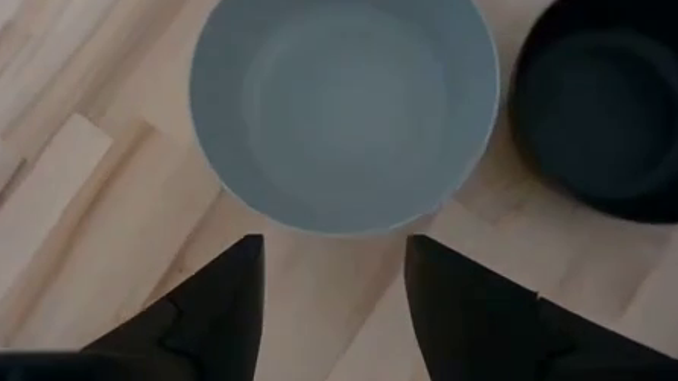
Checking: how far is the point at column 186, row 313 from the light grey-green bowl at pixel column 339, row 78? Use a full sentence.
Going straight from the point at column 186, row 313 to the light grey-green bowl at pixel column 339, row 78 covers 29.3 centimetres.
How far away from the viewer does the light grey-green bowl at pixel column 339, row 78 sit? Use a full sentence.
The light grey-green bowl at pixel column 339, row 78 has a depth from the camera of 34.4 centimetres.
Give an estimate of the distance between the point at column 52, row 324 and the point at column 96, row 91. Use a full sentence.
A straight line from the point at column 52, row 324 to the point at column 96, row 91 would be 18.2 centimetres long.
which is deeper the point at column 52, row 324 or the point at column 458, row 311
Use a full sentence.
Of the point at column 52, row 324 and the point at column 458, row 311, the more remote from the camera is the point at column 52, row 324.
Need depth of the point at column 336, row 9 from the camera. Use a full sentence.
From the viewpoint of this photo, the point at column 336, row 9 is 32.2 centimetres away.
